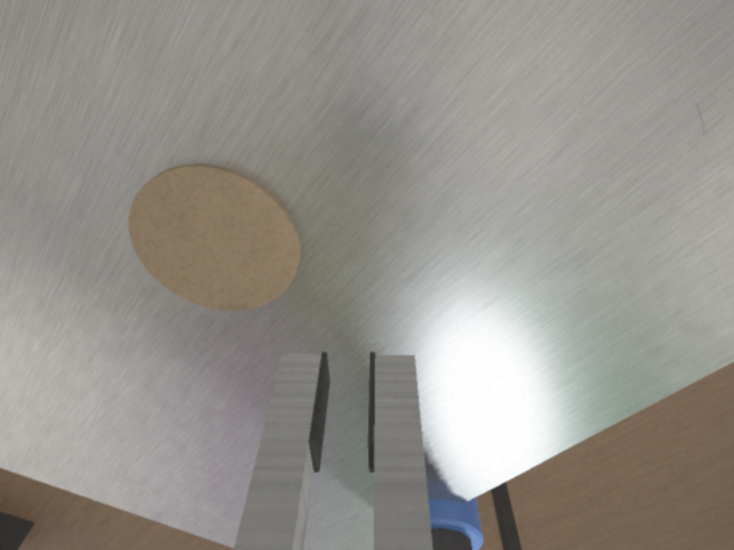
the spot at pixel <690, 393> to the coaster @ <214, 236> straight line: 173 centimetres
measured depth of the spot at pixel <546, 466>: 171 centimetres
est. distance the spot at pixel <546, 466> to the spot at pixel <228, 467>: 168 centimetres
